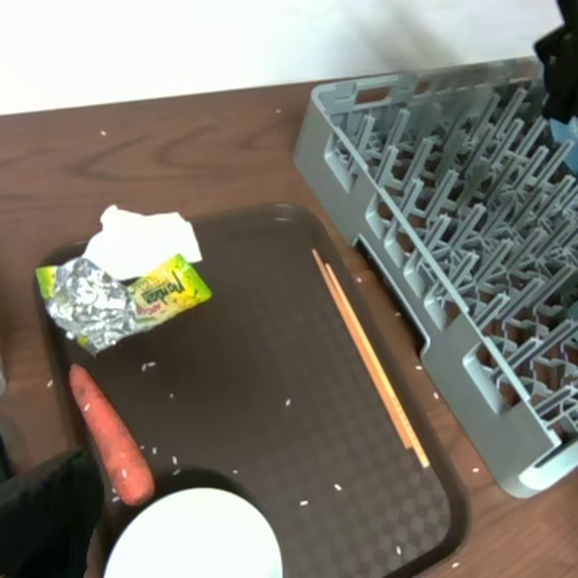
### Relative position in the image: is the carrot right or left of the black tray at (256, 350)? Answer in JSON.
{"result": "left"}

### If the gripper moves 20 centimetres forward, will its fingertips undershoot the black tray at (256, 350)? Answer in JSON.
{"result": true}

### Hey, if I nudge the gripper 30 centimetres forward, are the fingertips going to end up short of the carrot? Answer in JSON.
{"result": false}

